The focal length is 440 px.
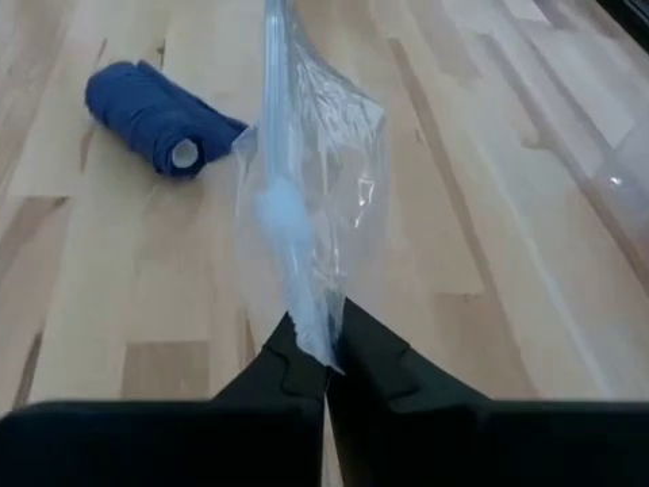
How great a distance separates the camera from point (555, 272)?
1.023 ft

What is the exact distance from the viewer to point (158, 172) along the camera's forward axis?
0.280 metres

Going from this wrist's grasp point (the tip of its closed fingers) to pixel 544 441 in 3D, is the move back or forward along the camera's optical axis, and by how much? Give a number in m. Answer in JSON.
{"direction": "back", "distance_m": 0.073}

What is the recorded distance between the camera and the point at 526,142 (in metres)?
0.393

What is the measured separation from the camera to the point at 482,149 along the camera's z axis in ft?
1.239

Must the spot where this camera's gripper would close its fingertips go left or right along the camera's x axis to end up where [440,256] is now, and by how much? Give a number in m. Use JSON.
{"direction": "right", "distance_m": 0.076}

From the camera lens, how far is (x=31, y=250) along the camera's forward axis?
0.243 meters

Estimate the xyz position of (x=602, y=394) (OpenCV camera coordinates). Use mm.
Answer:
(155, 85, 262)

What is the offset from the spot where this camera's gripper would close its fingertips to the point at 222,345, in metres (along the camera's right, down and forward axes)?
(-0.055, 0.038, 0.124)

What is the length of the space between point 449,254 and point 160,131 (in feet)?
0.673

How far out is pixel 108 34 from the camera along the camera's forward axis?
1.255 feet

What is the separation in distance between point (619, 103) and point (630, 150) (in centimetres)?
9.9

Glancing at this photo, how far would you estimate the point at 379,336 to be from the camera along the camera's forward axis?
0.080 m

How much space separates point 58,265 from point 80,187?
0.204ft

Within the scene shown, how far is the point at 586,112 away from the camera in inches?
17.17

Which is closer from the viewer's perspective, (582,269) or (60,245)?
(60,245)

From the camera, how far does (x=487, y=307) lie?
28.3cm

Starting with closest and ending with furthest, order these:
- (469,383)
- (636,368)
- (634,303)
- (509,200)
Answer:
1. (469,383)
2. (636,368)
3. (634,303)
4. (509,200)

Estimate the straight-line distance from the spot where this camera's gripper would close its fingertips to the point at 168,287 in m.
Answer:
0.165

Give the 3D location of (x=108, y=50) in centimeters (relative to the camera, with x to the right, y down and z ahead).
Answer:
(-19.0, -17.1, 36.8)

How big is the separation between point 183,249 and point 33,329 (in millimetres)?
92

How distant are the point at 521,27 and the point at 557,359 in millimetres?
411

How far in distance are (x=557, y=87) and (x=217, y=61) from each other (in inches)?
13.18

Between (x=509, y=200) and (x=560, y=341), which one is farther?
(x=509, y=200)

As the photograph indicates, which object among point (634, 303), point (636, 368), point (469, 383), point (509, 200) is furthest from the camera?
point (509, 200)

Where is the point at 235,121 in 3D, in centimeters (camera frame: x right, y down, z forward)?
(-6.9, -9.5, 33.6)

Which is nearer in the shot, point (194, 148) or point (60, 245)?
point (60, 245)
